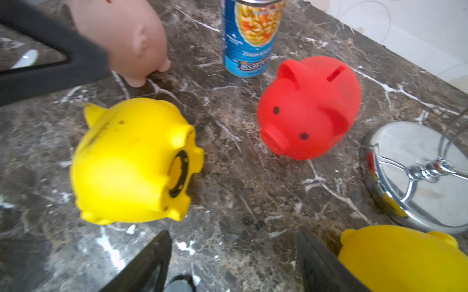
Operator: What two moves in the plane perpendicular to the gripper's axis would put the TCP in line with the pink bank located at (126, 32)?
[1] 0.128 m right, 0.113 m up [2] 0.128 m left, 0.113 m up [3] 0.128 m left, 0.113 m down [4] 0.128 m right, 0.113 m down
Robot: 2
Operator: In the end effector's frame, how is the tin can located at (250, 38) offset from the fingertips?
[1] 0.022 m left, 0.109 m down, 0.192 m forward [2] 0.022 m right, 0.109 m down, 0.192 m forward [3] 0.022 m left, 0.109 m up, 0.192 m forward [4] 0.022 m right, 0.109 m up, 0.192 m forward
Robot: 4
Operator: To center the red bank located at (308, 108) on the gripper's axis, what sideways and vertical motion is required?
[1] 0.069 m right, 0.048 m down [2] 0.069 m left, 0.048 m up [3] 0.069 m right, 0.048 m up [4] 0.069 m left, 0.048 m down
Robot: 3
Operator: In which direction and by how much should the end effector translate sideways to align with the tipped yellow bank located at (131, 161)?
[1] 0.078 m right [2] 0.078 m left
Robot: 2
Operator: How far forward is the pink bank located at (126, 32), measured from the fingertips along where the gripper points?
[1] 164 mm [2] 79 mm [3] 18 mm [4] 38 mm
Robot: 1
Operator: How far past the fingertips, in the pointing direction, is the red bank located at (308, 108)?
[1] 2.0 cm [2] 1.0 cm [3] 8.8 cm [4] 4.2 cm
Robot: 3
